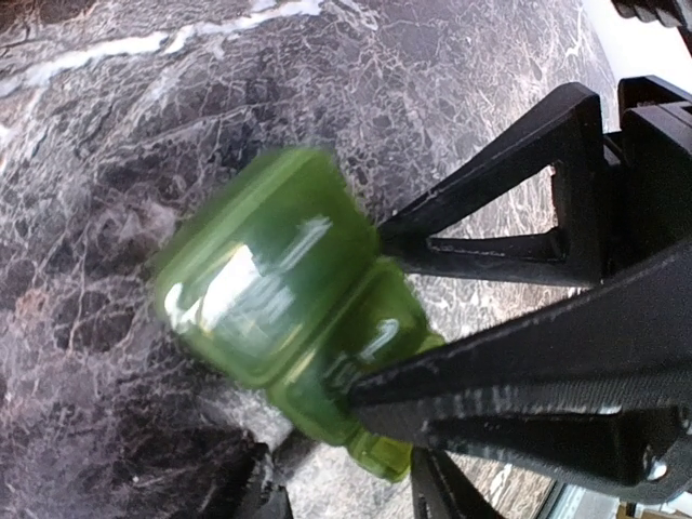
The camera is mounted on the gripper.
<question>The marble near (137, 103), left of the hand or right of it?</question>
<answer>Left, judging by the image.</answer>
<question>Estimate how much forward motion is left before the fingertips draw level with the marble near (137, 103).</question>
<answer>Estimated 0.9 in.</answer>
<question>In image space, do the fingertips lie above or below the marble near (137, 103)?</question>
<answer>In the picture, the fingertips are below the marble near (137, 103).</answer>
